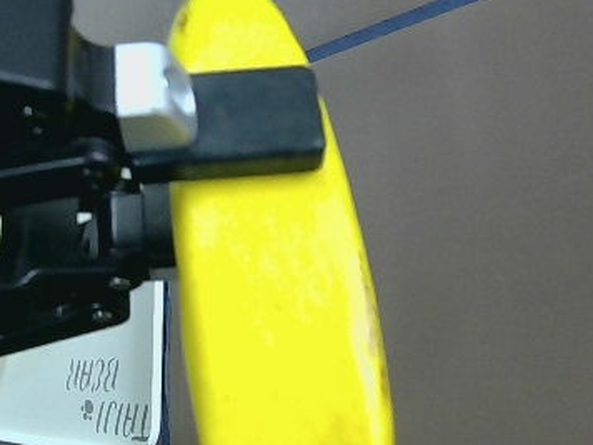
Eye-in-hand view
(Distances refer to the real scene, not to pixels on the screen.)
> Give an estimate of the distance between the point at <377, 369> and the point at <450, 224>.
~31.2cm
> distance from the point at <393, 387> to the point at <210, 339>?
~32.8cm
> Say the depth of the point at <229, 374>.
~15.9cm
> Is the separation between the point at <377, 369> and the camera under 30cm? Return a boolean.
True
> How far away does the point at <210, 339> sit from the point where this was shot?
~16.1cm
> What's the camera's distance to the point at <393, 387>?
~47.1cm
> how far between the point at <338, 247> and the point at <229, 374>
~3.6cm
